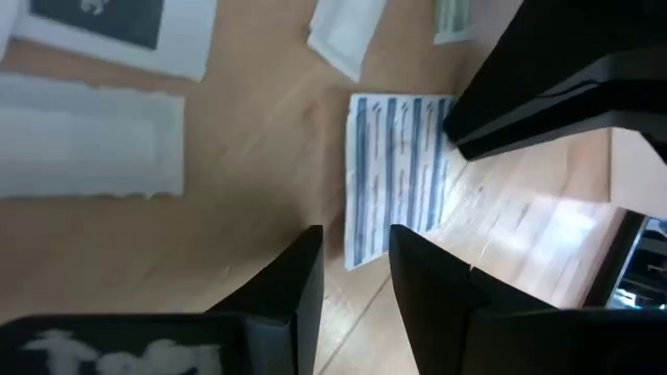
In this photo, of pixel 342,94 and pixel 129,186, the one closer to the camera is pixel 129,186.
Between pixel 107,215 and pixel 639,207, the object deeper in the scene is pixel 639,207.
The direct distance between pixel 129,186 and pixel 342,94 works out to 6.3 centimeters.
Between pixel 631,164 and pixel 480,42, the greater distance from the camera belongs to pixel 631,164.
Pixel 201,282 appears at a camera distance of 8.9 centimeters.
